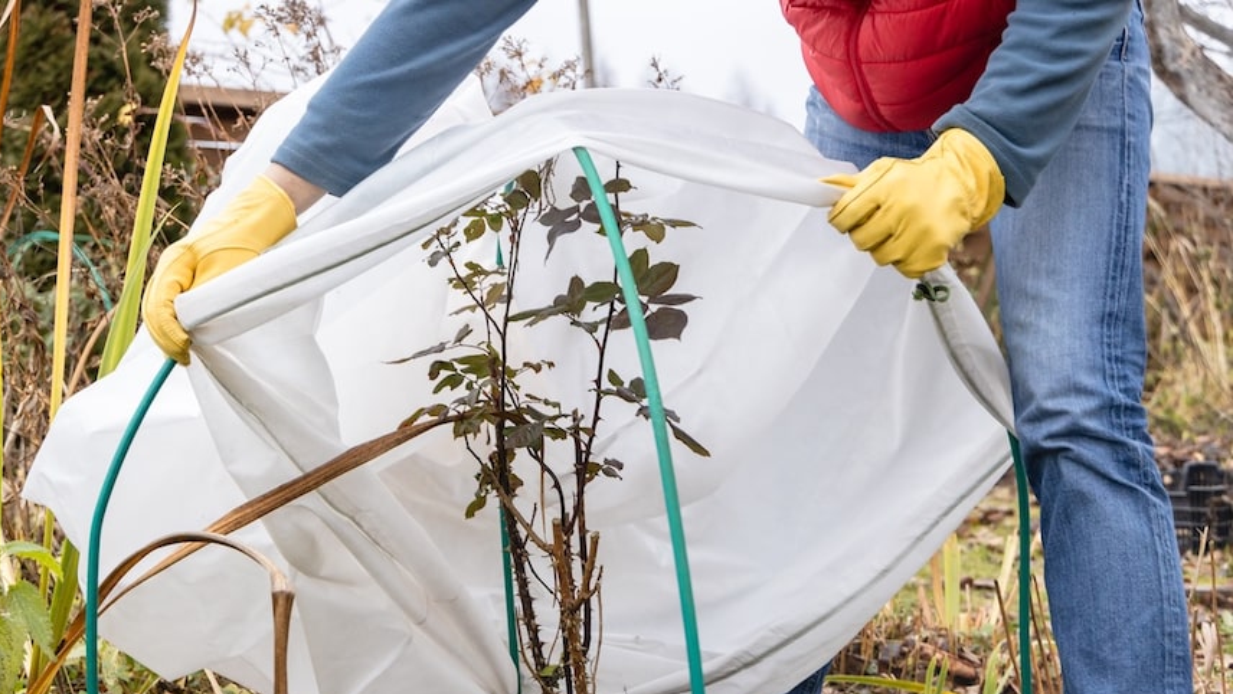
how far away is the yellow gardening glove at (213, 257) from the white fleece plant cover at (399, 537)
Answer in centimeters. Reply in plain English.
Measured point to point, the white fleece plant cover at (399, 537) and the yellow gardening glove at (213, 257) are 33.5 cm apart.
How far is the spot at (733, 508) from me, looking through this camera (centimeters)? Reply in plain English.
Measured from the camera, the spot at (733, 508) is 212.0 cm away.
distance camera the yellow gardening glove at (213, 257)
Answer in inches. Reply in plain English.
The yellow gardening glove at (213, 257) lies at roughly 71.3 in from the camera.
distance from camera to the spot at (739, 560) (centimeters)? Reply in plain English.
The spot at (739, 560) appears at a camera distance of 210.8 cm.
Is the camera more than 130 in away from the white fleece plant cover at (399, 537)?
No
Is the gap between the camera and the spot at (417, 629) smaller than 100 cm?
No
